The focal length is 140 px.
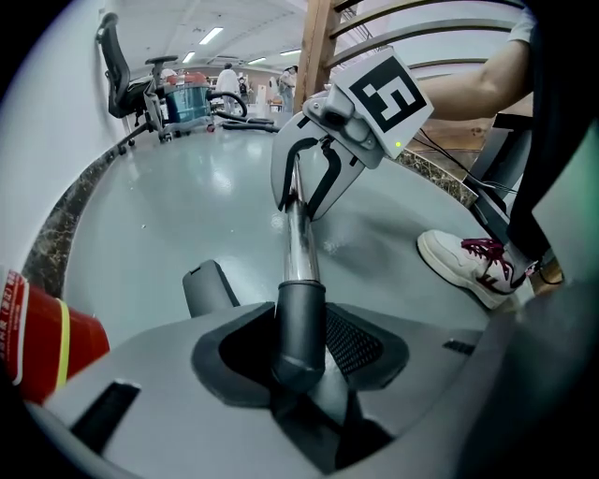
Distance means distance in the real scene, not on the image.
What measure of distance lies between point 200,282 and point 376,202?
39.5 centimetres

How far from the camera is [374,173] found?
49.0 cm

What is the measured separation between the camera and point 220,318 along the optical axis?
2.44 inches

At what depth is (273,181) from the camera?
16.1 centimetres

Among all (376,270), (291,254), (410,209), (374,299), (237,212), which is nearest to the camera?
(291,254)

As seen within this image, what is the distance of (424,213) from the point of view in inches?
13.90

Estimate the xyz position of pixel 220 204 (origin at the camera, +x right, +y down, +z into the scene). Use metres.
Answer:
(-0.152, -0.063, 0.247)

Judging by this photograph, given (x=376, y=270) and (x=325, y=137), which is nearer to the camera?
(x=325, y=137)

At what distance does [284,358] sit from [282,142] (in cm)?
19.4

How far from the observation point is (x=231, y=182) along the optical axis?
30.3cm

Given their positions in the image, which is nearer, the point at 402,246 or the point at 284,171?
the point at 284,171

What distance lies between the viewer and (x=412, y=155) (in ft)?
2.073

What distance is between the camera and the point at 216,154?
16.95 inches

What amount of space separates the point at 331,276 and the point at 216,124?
4.837 feet

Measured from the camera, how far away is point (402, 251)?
0.234 m

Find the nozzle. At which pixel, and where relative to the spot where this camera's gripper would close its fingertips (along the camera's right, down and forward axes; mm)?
(208, 289), offset (-98, -1, 11)

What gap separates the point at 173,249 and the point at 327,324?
8.89 inches

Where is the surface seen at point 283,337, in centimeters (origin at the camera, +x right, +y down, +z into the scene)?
(-1.1, 6.8, 8.4)

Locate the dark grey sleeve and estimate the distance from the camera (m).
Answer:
[299,328], 0.088 m
